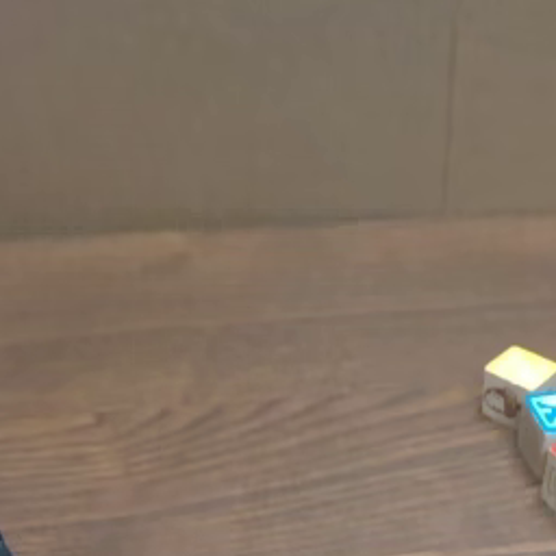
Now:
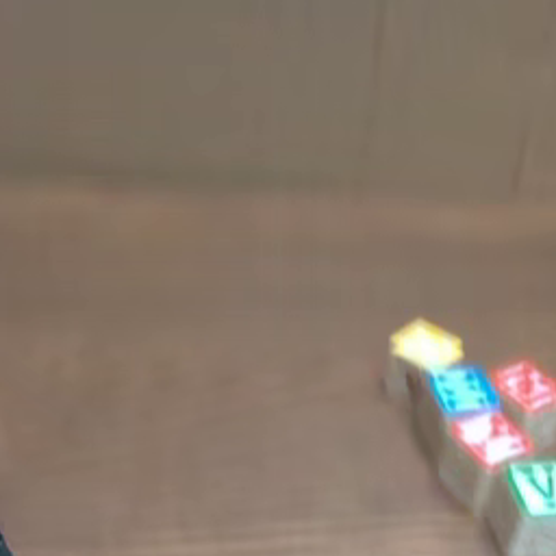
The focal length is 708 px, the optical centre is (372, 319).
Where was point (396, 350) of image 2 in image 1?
[492, 379]
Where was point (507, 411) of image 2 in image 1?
out of view
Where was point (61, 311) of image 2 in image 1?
[168, 360]
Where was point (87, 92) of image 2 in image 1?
[178, 152]
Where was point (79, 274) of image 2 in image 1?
[182, 324]
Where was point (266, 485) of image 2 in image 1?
[370, 515]
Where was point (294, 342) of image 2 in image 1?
[388, 373]
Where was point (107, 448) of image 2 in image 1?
[218, 487]
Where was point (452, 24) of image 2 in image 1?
[520, 46]
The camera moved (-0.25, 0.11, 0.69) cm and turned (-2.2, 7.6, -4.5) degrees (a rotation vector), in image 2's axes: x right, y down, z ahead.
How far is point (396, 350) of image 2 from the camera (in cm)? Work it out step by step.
Match in image 1: (492, 379)
Lens distortion: small
With the camera's turn undone = (492, 379) rotated by (2.2, -7.6, 4.5) degrees = (393, 357)
Shift in y = 357 - 350 = 7 px, too small to triangulate
Estimated depth: about 37.1 cm
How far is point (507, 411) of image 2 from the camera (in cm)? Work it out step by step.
Match in image 1: out of view, so can't triangulate
Estimated depth: about 34.8 cm
